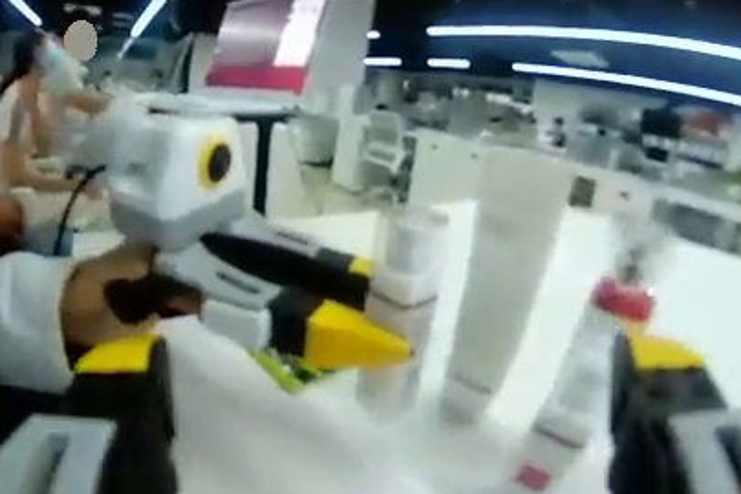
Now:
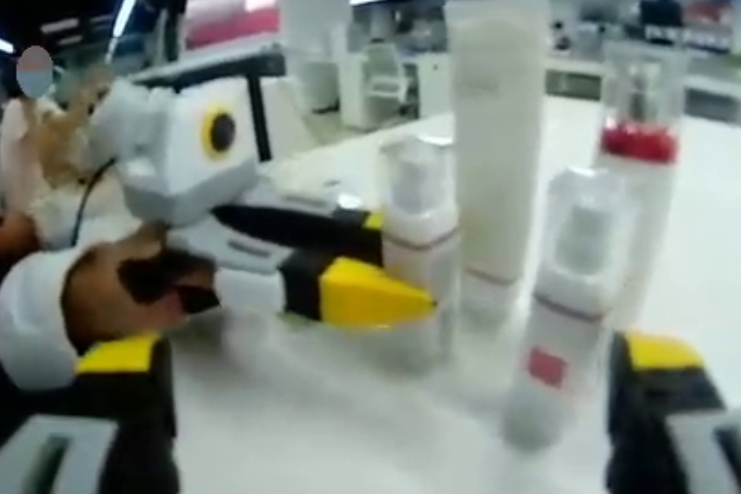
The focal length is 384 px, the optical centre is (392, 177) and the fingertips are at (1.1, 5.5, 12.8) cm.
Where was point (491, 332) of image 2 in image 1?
[471, 429]
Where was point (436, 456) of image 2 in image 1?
out of view
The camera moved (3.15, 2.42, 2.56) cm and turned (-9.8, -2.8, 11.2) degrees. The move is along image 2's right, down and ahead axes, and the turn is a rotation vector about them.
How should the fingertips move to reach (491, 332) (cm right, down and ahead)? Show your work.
In image 1: (471, 429)
Lens distortion: too large to triangulate
Depth ≈ 22.2 cm
Right of the camera ≈ 6.2 cm
Down from the camera ≈ 9.8 cm
From the fingertips = (right, down, depth) − fingertips = (6.2, 9.8, 22.2) − (1.1, 5.5, 12.8) = (5.1, 4.3, 9.4) cm
Would closing now pinch that exact spot? no
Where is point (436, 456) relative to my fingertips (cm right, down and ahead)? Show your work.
In image 1: out of view, so can't triangulate
Depth ≈ 14.3 cm
Right of the camera ≈ 2.0 cm
Down from the camera ≈ 13.0 cm
From the fingertips = (right, down, depth) − fingertips = (2.0, 13.0, 14.3) − (1.1, 5.5, 12.8) = (0.9, 7.5, 1.5) cm
Would closing now pinch that exact spot? no
